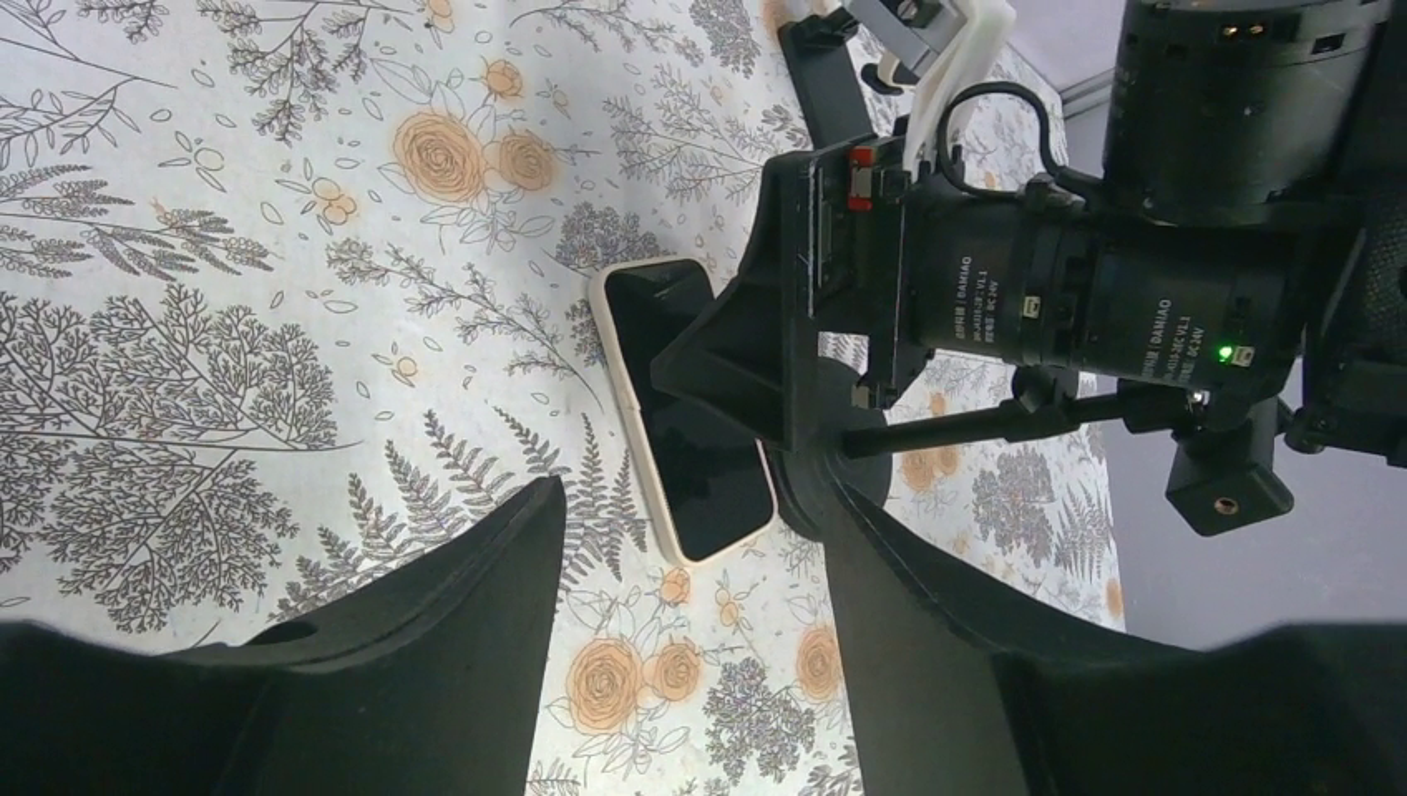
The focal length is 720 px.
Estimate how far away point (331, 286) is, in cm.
26.3
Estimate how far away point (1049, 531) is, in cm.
64.0
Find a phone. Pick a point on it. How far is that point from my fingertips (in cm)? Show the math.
Where the fingertips would meet: at (696, 495), depth: about 14.9 cm
Phone: at (701, 463), depth: about 35.4 cm
Forward = object depth - fingertip depth = 35.4 - 14.9 = 20.5 cm
Right of the fingertips: about -0.1 cm
Down from the fingertips: about 1.0 cm
Total distance = sqrt(forward^2 + right^2 + down^2) = sqrt(20.5^2 + (-0.1)^2 + 1.0^2) = 20.5 cm
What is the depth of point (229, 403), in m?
0.235
